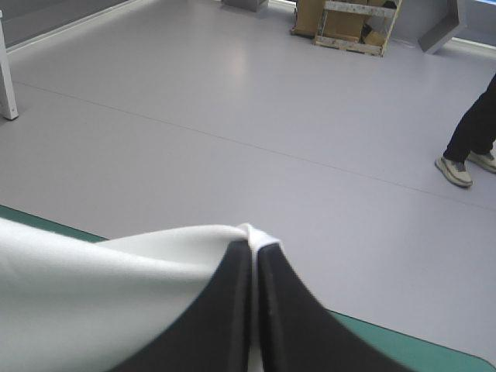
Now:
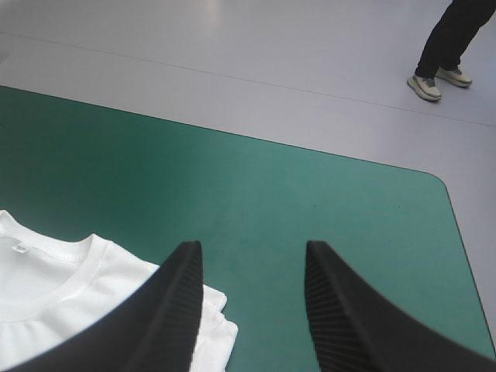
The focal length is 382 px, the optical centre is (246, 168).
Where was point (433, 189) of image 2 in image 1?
out of view
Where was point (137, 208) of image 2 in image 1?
out of view
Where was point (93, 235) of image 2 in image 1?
out of view
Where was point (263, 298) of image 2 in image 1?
out of view
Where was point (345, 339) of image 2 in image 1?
on the gripper
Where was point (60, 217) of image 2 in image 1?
out of view
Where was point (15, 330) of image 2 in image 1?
out of view
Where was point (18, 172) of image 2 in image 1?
out of view
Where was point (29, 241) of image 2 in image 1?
out of view
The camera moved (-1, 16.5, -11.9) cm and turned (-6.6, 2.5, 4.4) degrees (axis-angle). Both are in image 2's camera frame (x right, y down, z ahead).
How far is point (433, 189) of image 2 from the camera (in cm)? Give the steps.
Match in image 1: out of view, so can't triangulate
Depth ≈ 67.1 cm
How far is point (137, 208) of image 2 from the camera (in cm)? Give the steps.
Match in image 1: out of view, so can't triangulate
Depth ≈ 56.0 cm
